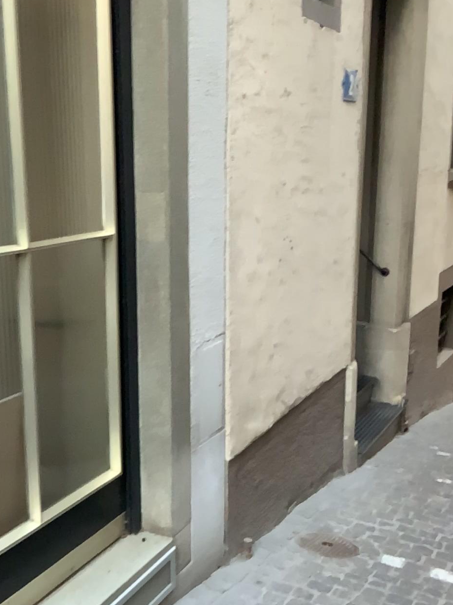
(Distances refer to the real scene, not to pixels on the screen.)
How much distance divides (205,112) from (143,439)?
3.89 feet

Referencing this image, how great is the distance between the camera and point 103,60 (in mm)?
2603

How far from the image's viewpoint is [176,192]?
2.69m

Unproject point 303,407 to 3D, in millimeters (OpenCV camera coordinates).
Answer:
(391, 531, 3979)

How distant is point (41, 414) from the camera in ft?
8.97

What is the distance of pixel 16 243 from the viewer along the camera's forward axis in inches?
85.4

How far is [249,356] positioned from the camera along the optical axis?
323 centimetres

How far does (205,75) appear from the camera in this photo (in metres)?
2.70

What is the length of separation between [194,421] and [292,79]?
160 centimetres

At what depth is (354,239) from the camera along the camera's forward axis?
4.56 meters

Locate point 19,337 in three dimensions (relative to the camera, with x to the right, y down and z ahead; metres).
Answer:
(-0.60, 0.10, 2.23)

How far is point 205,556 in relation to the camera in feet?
10.1

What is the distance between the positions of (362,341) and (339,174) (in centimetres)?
107

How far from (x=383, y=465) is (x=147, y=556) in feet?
8.39

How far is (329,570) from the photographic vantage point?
10.9 feet

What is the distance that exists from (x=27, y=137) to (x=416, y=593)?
2.34m

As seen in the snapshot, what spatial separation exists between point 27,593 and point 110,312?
3.08ft

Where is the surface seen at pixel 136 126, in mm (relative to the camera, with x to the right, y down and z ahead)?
(-295, -573, 2541)
